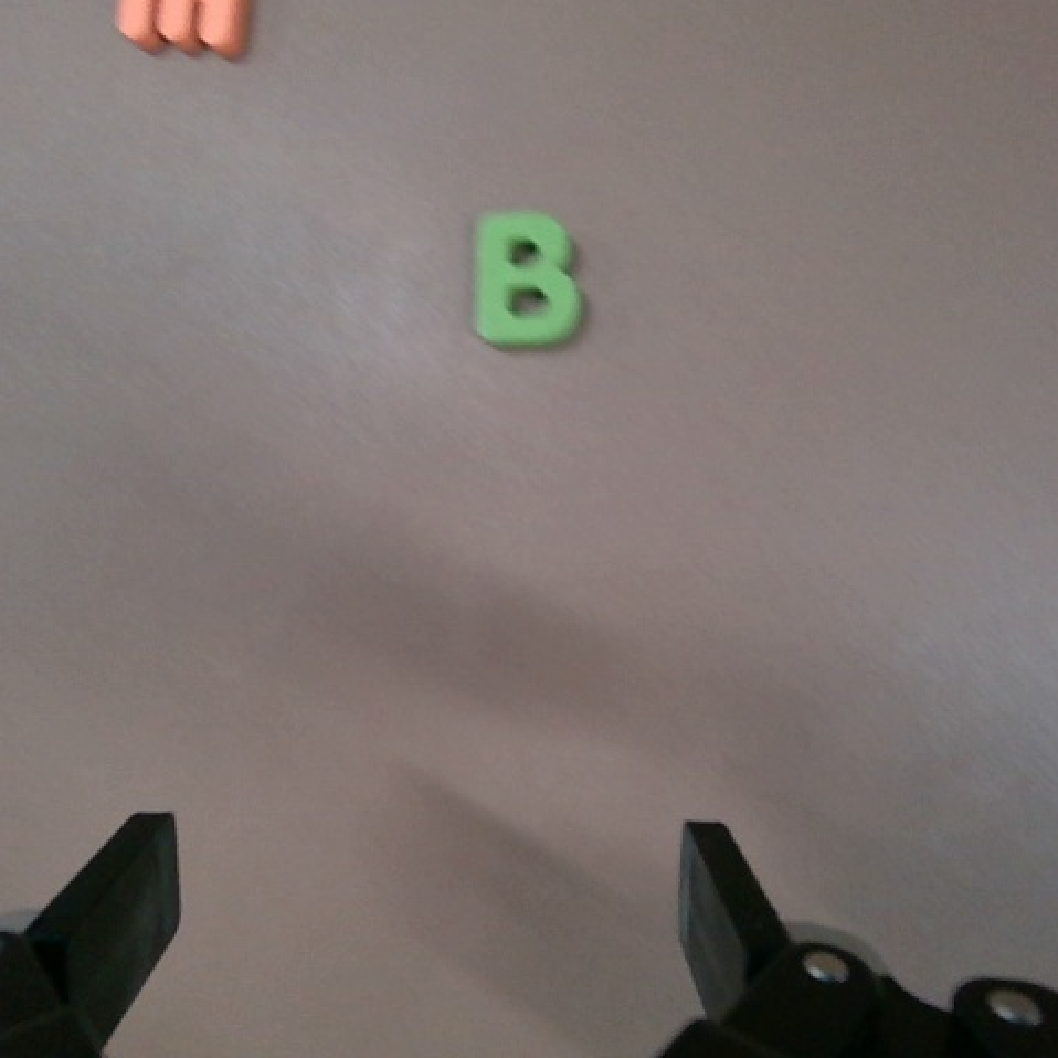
> Jaw opening for the small green letter at 529,294?
2.4 centimetres.
